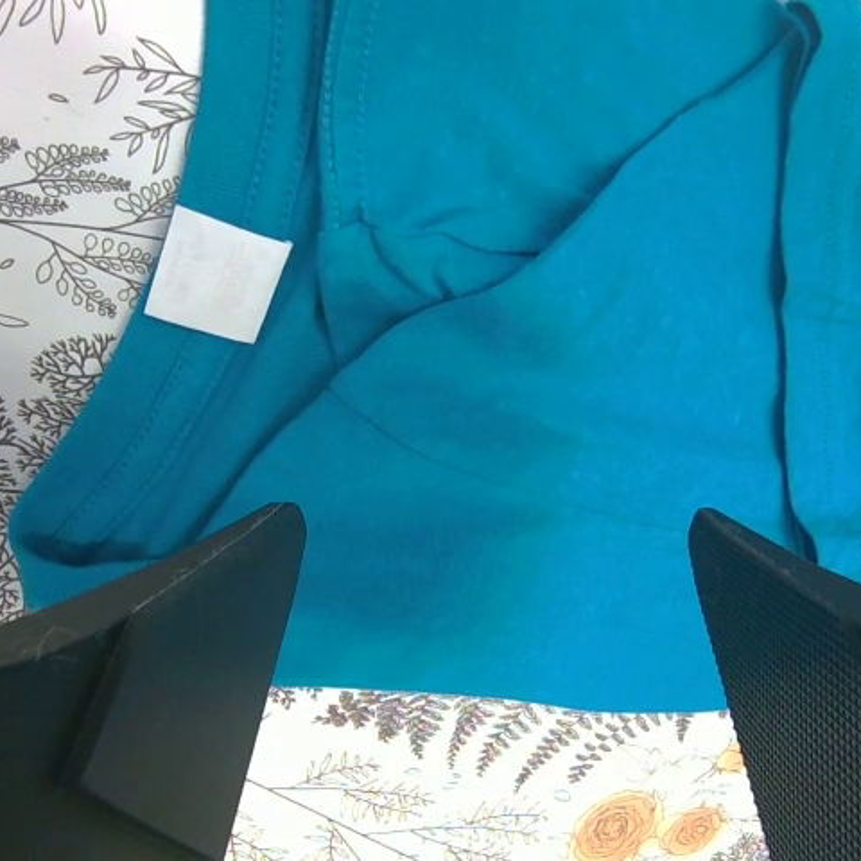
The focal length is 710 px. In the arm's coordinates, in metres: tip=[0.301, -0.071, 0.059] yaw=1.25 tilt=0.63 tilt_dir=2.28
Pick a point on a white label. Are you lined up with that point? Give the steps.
White label: pixel (217, 269)
Where the gripper would land if it went straight down: (443, 461)
Gap right in the picture ≈ -0.048 m
Gap up in the picture ≈ 0.050 m
Picture right, in the arm's axes = (cos(yaw), sin(yaw)) = (cos(1.25), sin(1.25)) = (0.315, 0.949)
Picture up, in the arm's axes = (-sin(yaw), cos(yaw)) = (-0.949, 0.315)
Move = gap right · picture right + gap up · picture up = -0.048 · (0.315, 0.949) + 0.050 · (-0.949, 0.315) = (-0.063, -0.030) m
Target = tip + move = (0.301, -0.071) + (-0.063, -0.030) = (0.238, -0.101) m
Distance to move = √((-0.063)² + (-0.030)²) = 0.070 m
Lined up (within 0.02 m)? 0.070 ≥ 0.02, so no
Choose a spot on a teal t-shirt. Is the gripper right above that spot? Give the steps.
Teal t-shirt: pixel (637, 268)
Where the gripper would land if it went straight down: (443, 461)
Gap right in the picture ≈ 0.051 m
Gap up in the picture ≈ 0.047 m
Picture right, in the arm's axes = (cos(yaw), sin(yaw)) = (cos(1.25), sin(1.25)) = (0.315, 0.949)
Picture up, in the arm's axes = (-sin(yaw), cos(yaw)) = (-0.949, 0.315)
Move = gap right · picture right + gap up · picture up = 0.051 · (0.315, 0.949) + 0.047 · (-0.949, 0.315) = (-0.029, 0.063) m
Target = tip + move = (0.301, -0.071) + (-0.029, 0.063) = (0.272, -0.008) m
Distance to move = √((-0.029)² + 0.063²) = 0.069 m
Lined up (within 0.02 m)? 0.069 ≥ 0.02, so no
